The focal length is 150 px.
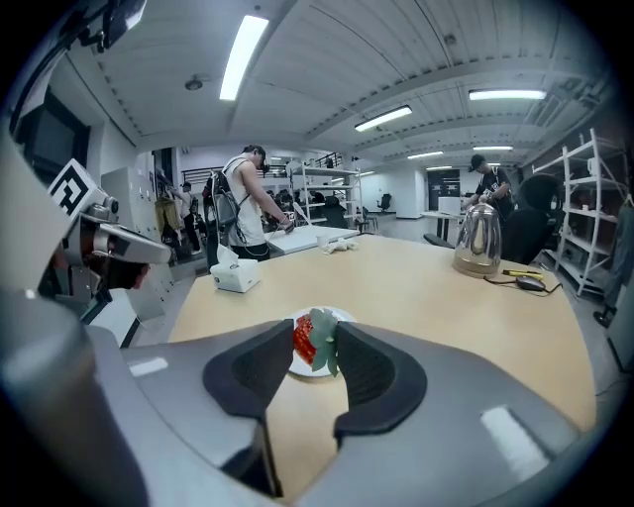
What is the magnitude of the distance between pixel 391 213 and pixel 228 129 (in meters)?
5.374

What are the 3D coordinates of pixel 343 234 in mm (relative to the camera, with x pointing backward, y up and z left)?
(-1034, 98, -172)

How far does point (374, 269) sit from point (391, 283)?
9.7 cm

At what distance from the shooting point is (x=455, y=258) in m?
0.389

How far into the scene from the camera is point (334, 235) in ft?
3.360

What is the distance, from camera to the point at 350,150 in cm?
406.0

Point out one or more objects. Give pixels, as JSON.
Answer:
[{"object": "strawberry", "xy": [303, 341]}]

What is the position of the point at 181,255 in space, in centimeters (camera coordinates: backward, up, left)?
(-297.7, -19.9, 343.4)

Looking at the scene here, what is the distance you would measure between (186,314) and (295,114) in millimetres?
3403

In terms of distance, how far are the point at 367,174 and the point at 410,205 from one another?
1920 millimetres

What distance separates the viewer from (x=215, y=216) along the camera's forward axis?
3.018ft

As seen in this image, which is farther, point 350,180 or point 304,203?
point 350,180

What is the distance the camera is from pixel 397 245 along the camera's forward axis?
684 mm

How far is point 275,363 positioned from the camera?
0.077 meters

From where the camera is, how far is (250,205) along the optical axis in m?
1.021

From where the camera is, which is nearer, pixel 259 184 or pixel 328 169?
pixel 259 184

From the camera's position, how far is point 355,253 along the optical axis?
2.123 feet

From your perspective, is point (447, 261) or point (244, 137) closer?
point (447, 261)
